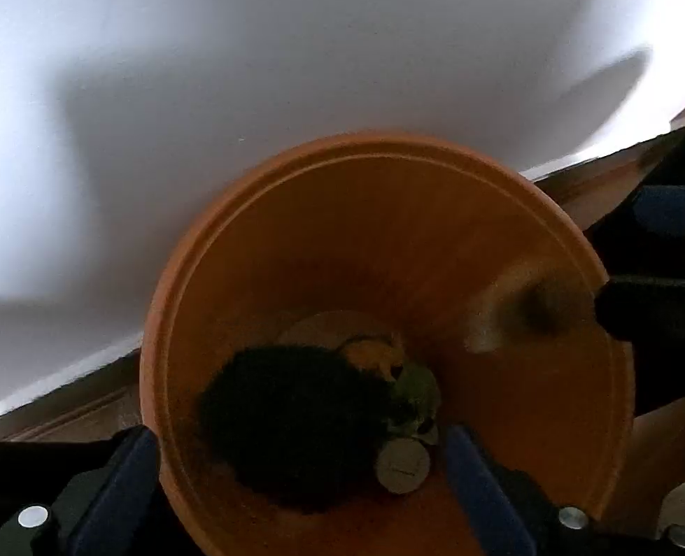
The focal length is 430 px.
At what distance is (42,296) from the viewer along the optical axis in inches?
7.26

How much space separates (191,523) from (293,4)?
183mm

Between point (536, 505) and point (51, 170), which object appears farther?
point (51, 170)

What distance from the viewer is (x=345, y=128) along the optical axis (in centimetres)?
20.1

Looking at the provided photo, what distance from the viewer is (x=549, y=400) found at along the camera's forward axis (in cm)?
23.3

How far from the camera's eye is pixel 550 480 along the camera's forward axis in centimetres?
20.6

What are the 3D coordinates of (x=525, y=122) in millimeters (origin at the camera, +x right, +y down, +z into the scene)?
(137, -117, 287)

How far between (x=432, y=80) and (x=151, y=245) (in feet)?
0.54

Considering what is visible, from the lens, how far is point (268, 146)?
0.607 ft

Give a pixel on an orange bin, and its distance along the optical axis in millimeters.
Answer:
(232, 259), 207 millimeters

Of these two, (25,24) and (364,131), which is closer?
(25,24)

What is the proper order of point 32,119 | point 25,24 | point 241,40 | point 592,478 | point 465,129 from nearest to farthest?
point 25,24 → point 32,119 → point 241,40 → point 592,478 → point 465,129

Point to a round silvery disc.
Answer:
(404, 461)

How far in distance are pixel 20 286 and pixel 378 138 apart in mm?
186

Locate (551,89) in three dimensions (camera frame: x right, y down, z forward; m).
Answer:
(0.143, -0.130, 0.249)

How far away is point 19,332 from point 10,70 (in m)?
0.18

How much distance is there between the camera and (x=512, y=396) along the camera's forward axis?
256mm

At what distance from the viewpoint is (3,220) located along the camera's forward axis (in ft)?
0.41

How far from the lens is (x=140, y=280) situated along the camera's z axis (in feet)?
0.77
